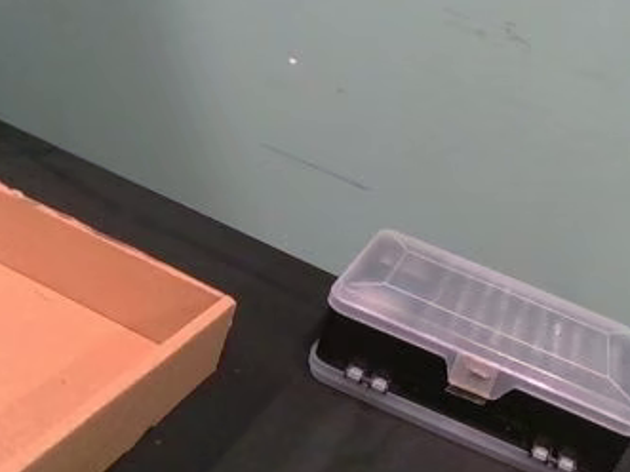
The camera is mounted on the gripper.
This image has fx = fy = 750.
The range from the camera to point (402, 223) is 712 millimetres.
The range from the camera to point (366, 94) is 688 millimetres.
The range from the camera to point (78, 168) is 484 millimetres.
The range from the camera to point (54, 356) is 329 millimetres.
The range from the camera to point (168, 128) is 785 millimetres.
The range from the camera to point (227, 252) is 447 millimetres.
